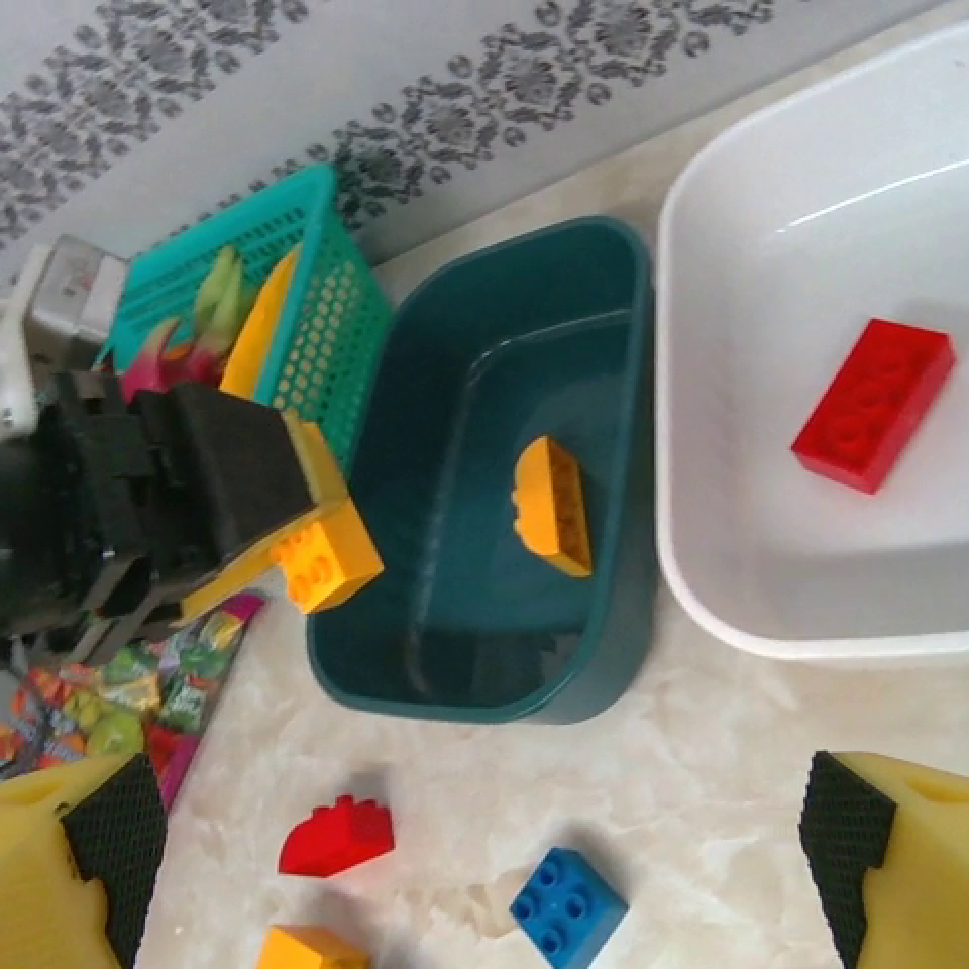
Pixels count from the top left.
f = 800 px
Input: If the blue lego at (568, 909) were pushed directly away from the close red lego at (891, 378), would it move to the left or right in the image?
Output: Left
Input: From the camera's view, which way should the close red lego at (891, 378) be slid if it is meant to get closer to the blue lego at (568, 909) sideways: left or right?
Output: Left
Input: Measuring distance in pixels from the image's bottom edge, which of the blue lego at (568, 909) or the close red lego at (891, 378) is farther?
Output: The close red lego
